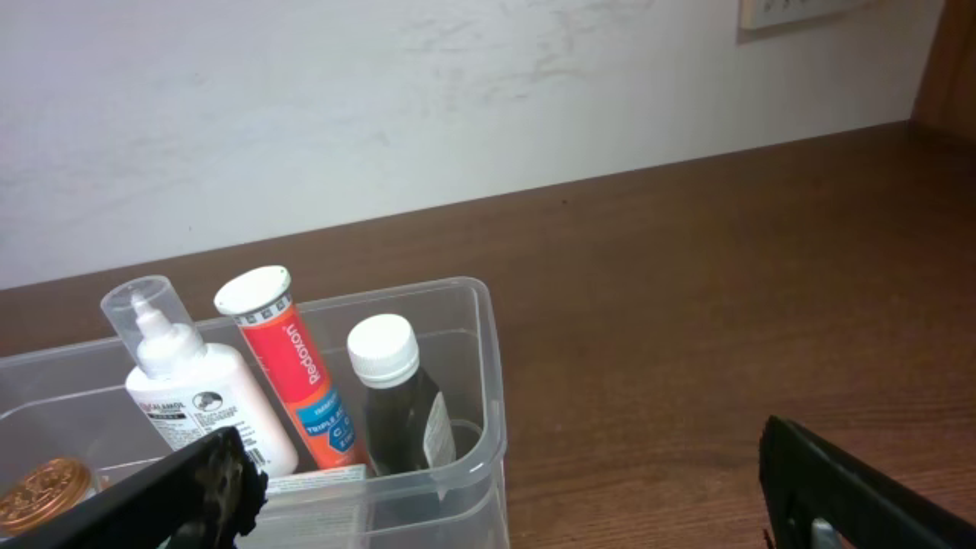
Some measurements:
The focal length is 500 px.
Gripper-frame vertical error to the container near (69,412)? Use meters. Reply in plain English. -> For the arm to point straight at the container near (69,412), its up/down shift in the end effector's frame is 0.140 m down.
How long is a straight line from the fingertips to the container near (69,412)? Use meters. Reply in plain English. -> The distance from the fingertips to the container near (69,412) is 0.346 m.
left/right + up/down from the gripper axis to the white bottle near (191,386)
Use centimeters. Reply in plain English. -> Aligning the claw with the white bottle near (191,386) in the gripper frame takes 14.8 cm left and 8.4 cm down.
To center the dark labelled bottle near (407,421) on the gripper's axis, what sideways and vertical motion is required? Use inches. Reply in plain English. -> To line the gripper up with the dark labelled bottle near (407,421) in its own frame, it should move 1.4 in left and 3.4 in down.
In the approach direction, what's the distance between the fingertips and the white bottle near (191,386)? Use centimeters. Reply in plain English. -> Depth-wise, along the approach, the white bottle near (191,386) lies in front of the fingers by 12.8 cm.
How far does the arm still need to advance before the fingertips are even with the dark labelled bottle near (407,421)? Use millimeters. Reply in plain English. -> The along-axis distance from the fingertips to the dark labelled bottle near (407,421) works out to 108 mm.
